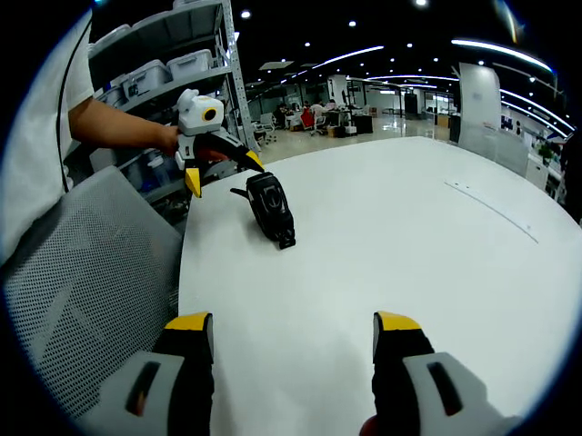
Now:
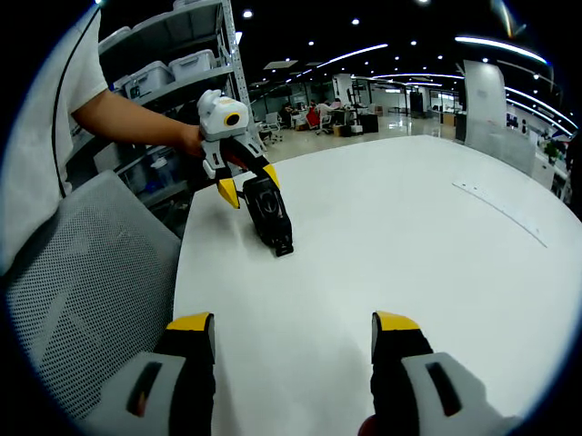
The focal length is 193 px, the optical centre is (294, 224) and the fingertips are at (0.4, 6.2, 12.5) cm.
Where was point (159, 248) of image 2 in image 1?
[161, 243]
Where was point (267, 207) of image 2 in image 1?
[272, 202]
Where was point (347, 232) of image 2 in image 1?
[346, 228]
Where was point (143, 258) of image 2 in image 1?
[145, 253]
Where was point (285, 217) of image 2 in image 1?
[287, 212]
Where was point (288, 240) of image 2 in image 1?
[291, 234]
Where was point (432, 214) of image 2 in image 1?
[426, 211]
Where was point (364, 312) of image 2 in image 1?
[362, 311]
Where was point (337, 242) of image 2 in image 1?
[337, 236]
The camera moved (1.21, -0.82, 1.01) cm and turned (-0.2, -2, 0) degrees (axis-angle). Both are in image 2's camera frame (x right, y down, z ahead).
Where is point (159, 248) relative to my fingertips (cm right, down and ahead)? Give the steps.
Match in image 1: (161, 243)
Lens distortion: too large to triangulate
Depth: about 26.1 cm
Right of the camera: about -22.4 cm
Down from the camera: about 3.9 cm
Offset = (right, down, depth) - fingertips = (-22.4, 3.9, 26.1) - (0.4, 6.2, 12.5) = (-22.8, -2.3, 13.6) cm
Between the fingers? no
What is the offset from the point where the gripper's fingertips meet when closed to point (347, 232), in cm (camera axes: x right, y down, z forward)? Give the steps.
Match in image 1: (346, 228)
Lens distortion: small
Without the rotation = (346, 228) rotated by (0.2, 2, 0) degrees = (353, 227)
Shift in x = 353 - 347 = 6 px, too small to triangulate
Depth: about 25.8 cm
Right of the camera: about 7.4 cm
Down from the camera: about 1.1 cm
Offset = (right, down, depth) - fingertips = (7.4, 1.1, 25.8) - (0.4, 6.2, 12.5) = (7.0, -5.1, 13.3) cm
Between the fingers? no
